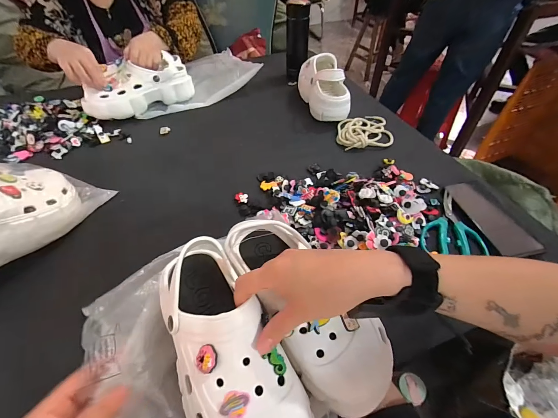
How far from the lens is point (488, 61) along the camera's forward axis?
4.533 ft

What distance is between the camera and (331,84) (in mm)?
761

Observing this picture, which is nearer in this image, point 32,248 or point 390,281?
point 390,281

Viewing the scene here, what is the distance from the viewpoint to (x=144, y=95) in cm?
70.3

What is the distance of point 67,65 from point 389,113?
0.797 m

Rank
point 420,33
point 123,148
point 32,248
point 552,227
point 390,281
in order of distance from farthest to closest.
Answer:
point 420,33 > point 552,227 > point 123,148 > point 32,248 > point 390,281

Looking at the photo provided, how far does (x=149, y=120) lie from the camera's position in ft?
2.330

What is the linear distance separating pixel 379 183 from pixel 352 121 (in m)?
0.237

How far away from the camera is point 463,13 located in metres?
1.219

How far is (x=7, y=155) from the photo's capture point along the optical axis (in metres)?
0.619

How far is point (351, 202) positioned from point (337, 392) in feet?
0.978

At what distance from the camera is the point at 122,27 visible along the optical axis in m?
0.951

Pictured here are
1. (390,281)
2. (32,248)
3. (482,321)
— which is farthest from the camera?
(32,248)

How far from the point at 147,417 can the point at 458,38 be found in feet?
5.637

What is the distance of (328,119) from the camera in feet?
2.237

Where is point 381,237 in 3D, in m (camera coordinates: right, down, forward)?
(0.156, 0.044, 0.426)

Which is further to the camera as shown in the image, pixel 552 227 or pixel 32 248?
pixel 552 227

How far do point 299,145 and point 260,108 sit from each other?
41.5 cm

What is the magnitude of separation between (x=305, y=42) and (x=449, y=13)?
3.096 feet

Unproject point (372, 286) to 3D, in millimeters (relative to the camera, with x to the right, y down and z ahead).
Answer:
(75, 62, 223)

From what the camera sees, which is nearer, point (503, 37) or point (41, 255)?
point (41, 255)

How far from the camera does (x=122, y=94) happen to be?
0.687 meters

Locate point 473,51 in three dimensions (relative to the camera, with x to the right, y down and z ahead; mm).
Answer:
(909, -736, 1303)
